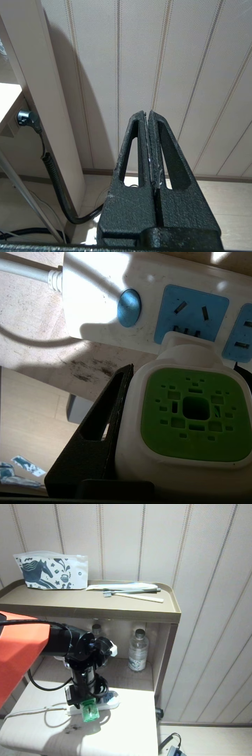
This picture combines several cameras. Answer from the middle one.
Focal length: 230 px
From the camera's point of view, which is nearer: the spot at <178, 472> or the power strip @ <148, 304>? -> spot at <178, 472>
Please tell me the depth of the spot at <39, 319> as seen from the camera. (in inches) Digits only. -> 6.7
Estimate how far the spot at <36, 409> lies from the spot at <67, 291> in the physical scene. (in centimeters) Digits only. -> 122.4
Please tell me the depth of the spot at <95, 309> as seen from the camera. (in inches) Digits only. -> 5.2
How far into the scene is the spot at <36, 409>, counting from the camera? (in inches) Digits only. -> 49.5
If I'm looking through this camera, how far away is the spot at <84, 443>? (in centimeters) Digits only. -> 8.6
